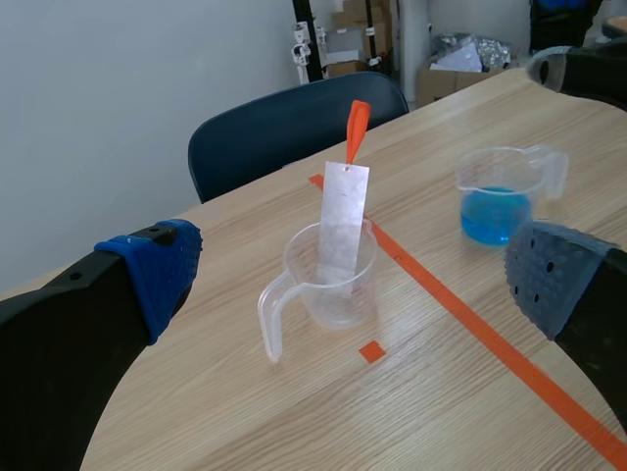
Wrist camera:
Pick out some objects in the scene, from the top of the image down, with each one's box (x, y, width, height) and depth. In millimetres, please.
- cardboard box: [332, 7, 57, 20]; 2366 mm
- cardboard box: [327, 61, 41, 17]; 2268 mm
- cardboard box: [416, 63, 87, 45]; 2184 mm
- dark blue chair: [188, 73, 221, 129]; 729 mm
- clear plastic measuring cup: [457, 145, 111, 100]; 476 mm
- metal strip: [317, 162, 52, 122]; 385 mm
- blue liquid: [461, 187, 71, 58]; 426 mm
- clear plastic measuring cup: [258, 221, 120, 141]; 370 mm

